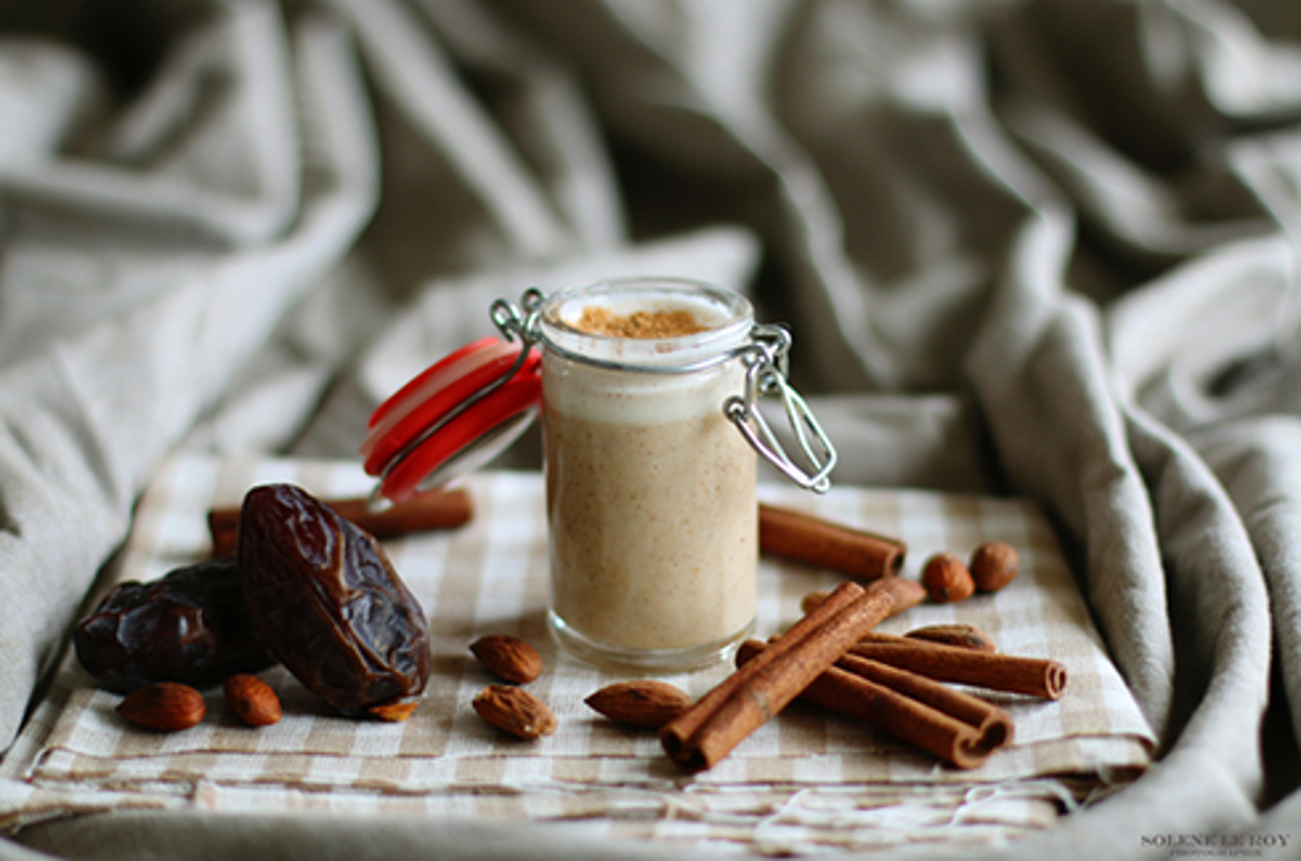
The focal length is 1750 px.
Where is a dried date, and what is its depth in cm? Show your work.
Location: (333, 604)
Endpoints: (250, 492), (410, 713)
Size in the image = sqrt((410 - 250)^2 + (713 - 492)^2) = 273 px
Real size: about 5.4 cm
Distance from the camera = focal length * real size / size in the image = 1750 * 5.4 / 273 = 34.6 cm
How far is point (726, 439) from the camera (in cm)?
36.2
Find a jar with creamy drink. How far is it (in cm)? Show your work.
Location: (651, 463)
Endpoints: (641, 283), (667, 665)
Size in the image = sqrt((667 - 641)^2 + (665 - 283)^2) = 383 px
Real size: about 7.9 cm
Distance from the camera = focal length * real size / size in the image = 1750 * 7.9 / 383 = 36.1 cm
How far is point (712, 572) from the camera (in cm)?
36.8
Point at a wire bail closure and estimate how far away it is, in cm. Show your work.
Location: (736, 407)
Endpoints: (497, 301), (835, 447)
Size in the image = sqrt((835 - 497)^2 + (447 - 301)^2) = 368 px
Real size: about 7.7 cm
Distance from the camera = focal length * real size / size in the image = 1750 * 7.7 / 368 = 36.6 cm
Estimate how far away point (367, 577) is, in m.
0.354
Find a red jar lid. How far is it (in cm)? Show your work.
Location: (452, 418)
Endpoints: (367, 474), (540, 354)
Size in the image = sqrt((540 - 367)^2 + (474 - 354)^2) = 211 px
Real size: about 4.6 cm
Distance from the camera = focal length * real size / size in the image = 1750 * 4.6 / 211 = 38.2 cm
